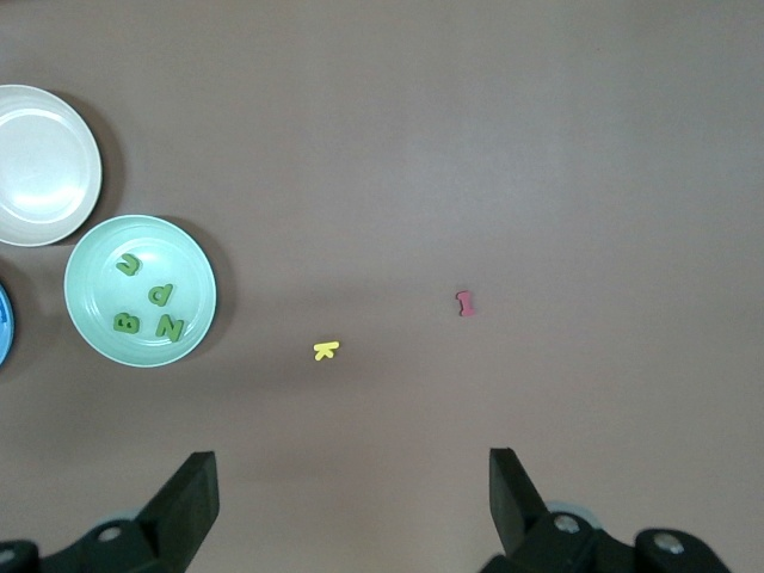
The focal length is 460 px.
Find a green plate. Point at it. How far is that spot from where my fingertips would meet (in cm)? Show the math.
Where the fingertips would meet: pixel (354, 456), depth ≈ 16.4 cm
Green plate: pixel (139, 279), depth ≈ 60.8 cm
Forward = object depth - fingertip depth = 60.8 - 16.4 = 44.4 cm
Right of the fingertips ≈ -31.4 cm
Down from the fingertips ≈ -7.1 cm
Total distance = √(forward² + right² + down²) = √(44.4² + (-31.4)² + (-7.1)²) = 54.8 cm
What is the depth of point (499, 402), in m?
0.63
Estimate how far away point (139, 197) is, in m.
0.60
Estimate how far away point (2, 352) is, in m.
0.60
